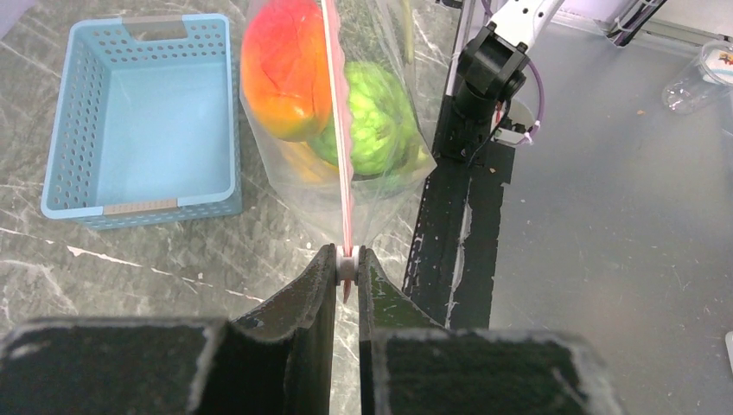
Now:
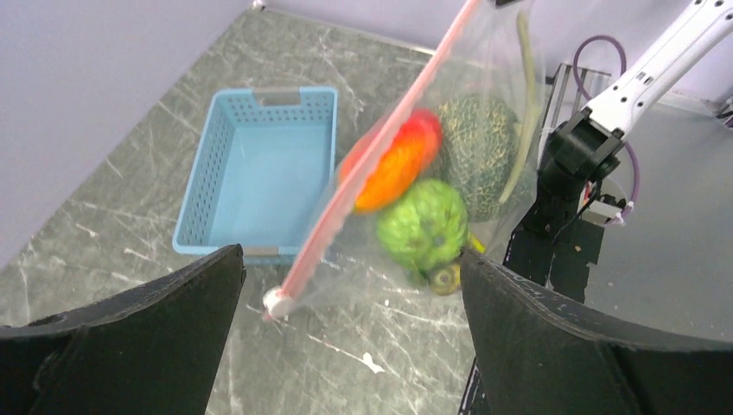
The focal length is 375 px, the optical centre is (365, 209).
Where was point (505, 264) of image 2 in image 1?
[424, 193]
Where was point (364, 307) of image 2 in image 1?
[285, 253]
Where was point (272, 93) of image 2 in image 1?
[149, 24]
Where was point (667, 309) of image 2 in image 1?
[571, 218]
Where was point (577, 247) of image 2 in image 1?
[492, 169]
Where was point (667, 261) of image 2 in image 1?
[570, 174]
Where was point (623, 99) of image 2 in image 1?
[525, 11]
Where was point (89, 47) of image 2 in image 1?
out of view
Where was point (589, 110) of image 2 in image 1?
[493, 24]
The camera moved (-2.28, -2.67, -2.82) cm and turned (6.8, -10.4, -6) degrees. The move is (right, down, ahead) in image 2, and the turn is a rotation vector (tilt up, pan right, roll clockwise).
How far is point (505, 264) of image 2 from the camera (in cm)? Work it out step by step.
In image 1: (424, 193)
Lens distortion: small
Without the rotation = (424, 193) rotated by (-6.8, 10.4, 6) degrees = (496, 248)
Shift in y = 248 − 264 = -16 px
Pixels from centre = 248 − 209 = 39 px
Depth = (focal length × move down − pixels from centre × move ahead) ÷ shift = (375 × (-2.67) − 39 × (-2.82)) ÷ (-16) = (-1001.25 − (-109.98)) ÷ (-16) = -891.27 ÷ (-16) = 55.7 cm
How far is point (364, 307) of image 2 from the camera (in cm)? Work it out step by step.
In image 1: (285, 253)
Lens distortion: small
Without the rotation = (285, 253) rotated by (-6.8, 10.4, 6) degrees = (347, 292)
Shift in x = 347 − 364 = -17 px
Pixels from centre = 347 − 365 = -18 px
Depth = (focal length × move right − pixels from centre × move ahead) ÷ shift = (375 × (-2.28) − (-18) × (-2.82)) ÷ (-17) = (-855 − 50.76) ÷ (-17) = -905.76 ÷ (-17) = 53.3 cm
